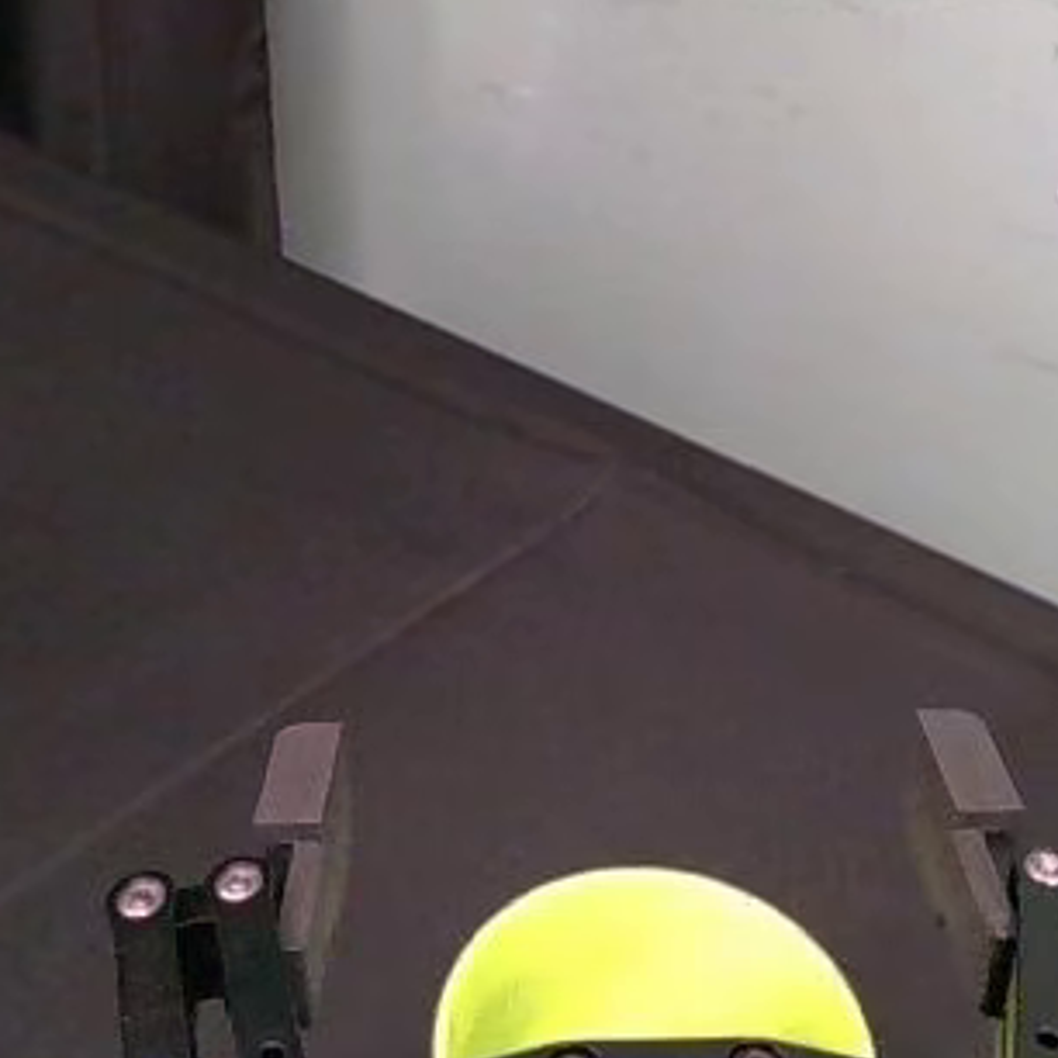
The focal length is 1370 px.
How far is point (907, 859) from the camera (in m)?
0.347
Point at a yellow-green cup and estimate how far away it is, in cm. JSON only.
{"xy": [651, 962], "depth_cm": 24.6}
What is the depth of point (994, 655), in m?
0.419
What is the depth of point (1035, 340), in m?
0.691
